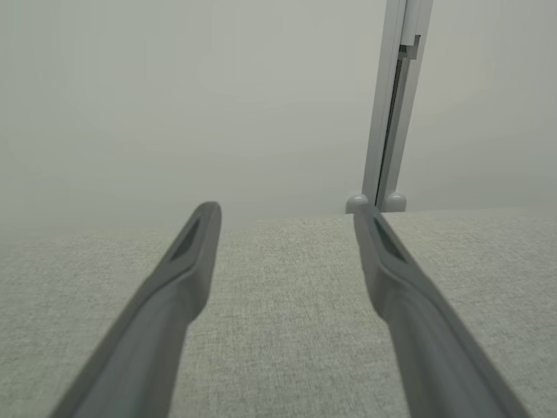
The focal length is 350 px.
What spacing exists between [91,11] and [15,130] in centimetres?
21.4

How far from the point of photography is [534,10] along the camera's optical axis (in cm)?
48.9

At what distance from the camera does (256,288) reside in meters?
0.22

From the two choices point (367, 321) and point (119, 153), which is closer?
point (367, 321)

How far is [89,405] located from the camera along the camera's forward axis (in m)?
0.06

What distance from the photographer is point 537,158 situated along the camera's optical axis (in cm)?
61.9

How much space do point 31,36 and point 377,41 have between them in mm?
481

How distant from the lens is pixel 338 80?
0.52 meters

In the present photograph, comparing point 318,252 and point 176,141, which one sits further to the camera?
point 176,141

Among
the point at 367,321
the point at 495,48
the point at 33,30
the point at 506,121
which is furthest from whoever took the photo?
the point at 506,121

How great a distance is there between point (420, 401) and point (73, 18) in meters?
0.57

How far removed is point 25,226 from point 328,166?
0.52 meters

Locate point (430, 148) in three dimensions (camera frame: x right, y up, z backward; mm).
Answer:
(267, 107, -591)

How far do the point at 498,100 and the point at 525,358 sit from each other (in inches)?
20.89

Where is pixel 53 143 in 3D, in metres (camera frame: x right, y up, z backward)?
(-0.340, 0.100, -0.537)

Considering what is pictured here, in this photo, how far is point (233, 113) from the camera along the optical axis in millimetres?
534

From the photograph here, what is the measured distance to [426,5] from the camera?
0.48 meters

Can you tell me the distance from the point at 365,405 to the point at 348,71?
1.556 feet

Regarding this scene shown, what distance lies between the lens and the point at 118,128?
53.3 cm

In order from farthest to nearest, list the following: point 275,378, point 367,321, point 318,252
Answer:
point 318,252
point 367,321
point 275,378

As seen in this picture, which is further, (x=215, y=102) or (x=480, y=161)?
(x=480, y=161)

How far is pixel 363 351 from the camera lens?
17.5 cm

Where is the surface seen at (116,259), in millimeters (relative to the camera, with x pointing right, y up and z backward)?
(-115, -36, -256)
